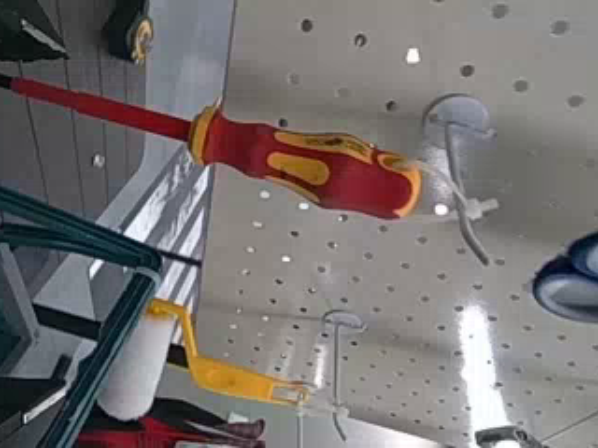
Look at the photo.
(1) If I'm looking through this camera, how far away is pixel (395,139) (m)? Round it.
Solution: 0.25 m
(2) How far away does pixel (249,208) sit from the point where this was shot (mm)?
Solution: 300 mm
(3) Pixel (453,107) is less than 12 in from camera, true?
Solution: yes
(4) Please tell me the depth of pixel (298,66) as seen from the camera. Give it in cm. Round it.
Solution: 23 cm
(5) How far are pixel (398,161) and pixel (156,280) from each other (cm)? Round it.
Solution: 14 cm
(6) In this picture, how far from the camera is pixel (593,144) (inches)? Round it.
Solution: 9 in
